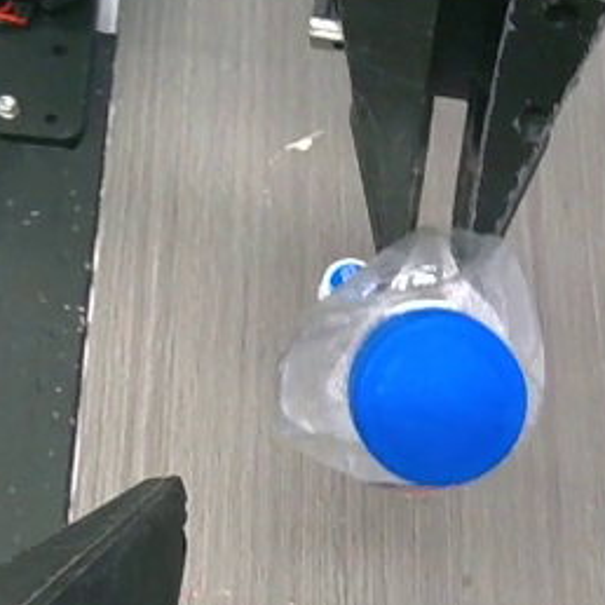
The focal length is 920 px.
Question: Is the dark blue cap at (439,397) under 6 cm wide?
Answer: Yes

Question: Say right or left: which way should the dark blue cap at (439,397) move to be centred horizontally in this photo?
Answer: Left

